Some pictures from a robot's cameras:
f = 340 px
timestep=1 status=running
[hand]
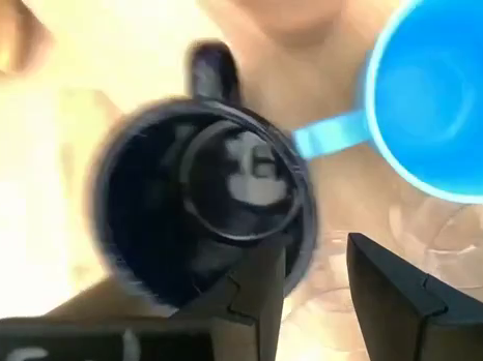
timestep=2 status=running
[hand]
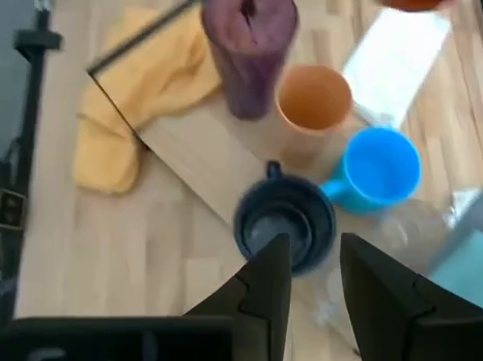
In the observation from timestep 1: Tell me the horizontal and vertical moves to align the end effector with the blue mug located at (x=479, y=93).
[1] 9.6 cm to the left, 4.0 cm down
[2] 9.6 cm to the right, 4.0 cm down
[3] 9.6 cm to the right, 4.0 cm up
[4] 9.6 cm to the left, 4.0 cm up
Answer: [3]
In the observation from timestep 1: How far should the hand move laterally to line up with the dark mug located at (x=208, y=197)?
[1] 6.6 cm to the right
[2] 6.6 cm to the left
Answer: [2]
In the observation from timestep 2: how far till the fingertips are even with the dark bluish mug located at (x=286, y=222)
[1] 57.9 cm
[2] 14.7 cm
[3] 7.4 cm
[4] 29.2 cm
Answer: [4]
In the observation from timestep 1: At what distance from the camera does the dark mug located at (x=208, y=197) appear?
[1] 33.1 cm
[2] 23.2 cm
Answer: [2]
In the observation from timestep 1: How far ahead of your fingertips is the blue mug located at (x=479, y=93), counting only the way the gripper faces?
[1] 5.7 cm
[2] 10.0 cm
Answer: [2]
